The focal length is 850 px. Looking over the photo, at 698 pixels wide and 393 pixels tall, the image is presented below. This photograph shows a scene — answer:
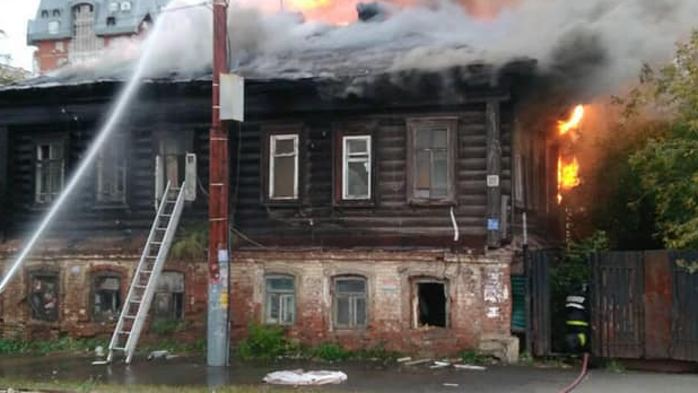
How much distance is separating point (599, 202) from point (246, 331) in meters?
7.91

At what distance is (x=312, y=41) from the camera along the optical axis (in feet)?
58.5

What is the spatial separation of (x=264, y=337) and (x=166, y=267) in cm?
252

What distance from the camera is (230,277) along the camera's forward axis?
15161mm

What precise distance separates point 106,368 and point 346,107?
19.2 ft

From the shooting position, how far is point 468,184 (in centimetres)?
1429

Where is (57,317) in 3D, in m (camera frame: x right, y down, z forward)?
(-5.63, 2.34, 16.36)

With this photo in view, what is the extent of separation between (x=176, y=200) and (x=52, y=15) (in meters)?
62.0

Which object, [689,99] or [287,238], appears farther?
[287,238]

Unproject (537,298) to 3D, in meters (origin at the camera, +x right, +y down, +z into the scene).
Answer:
(3.03, 1.65, 13.68)

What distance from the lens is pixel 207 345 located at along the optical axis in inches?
550

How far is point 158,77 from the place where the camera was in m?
16.0

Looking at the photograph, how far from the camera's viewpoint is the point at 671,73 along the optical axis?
12.8m

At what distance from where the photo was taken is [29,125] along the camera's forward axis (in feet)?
56.0

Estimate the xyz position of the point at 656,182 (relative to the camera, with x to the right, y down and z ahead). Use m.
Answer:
(4.87, -0.22, 13.42)

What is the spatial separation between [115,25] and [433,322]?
2228 inches

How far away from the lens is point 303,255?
1473 cm

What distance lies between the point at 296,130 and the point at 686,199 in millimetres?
6641

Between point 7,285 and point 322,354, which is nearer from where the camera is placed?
point 322,354

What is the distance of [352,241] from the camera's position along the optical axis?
14708mm

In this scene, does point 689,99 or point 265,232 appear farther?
point 265,232
